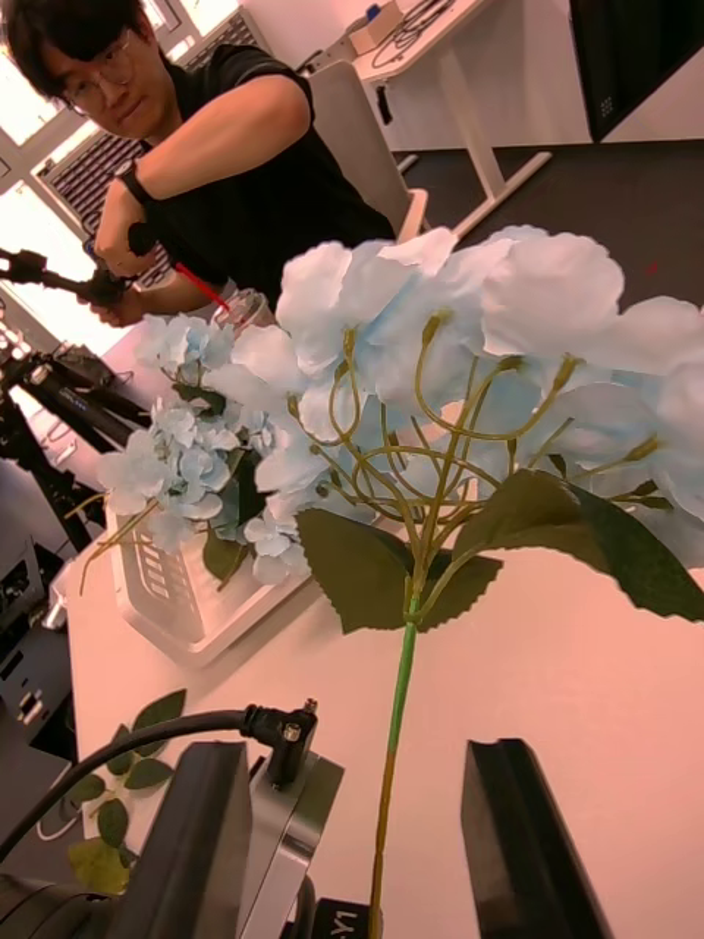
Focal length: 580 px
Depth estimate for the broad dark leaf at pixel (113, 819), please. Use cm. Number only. 55.8
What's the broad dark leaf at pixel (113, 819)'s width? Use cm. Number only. 3.1
